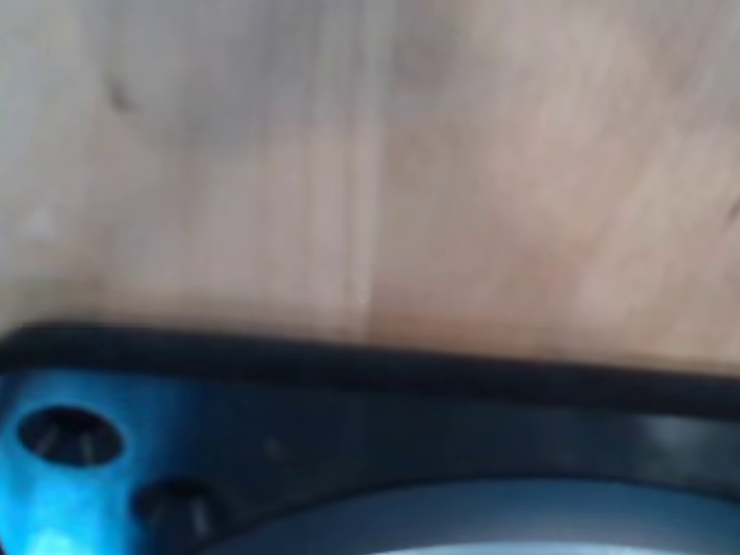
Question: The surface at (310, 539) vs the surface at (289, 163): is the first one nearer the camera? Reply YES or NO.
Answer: NO.

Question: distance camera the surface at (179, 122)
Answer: 10.9 centimetres.

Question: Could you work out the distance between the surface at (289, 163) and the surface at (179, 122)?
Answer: 1.0 centimetres.

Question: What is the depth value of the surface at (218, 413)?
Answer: 13.1 centimetres.

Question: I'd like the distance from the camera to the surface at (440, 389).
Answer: 12.8 centimetres.

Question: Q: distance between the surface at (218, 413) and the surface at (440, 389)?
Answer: 2.4 centimetres.

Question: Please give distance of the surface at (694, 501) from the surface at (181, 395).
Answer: 5.8 centimetres.

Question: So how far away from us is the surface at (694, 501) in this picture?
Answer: 13.9 centimetres.

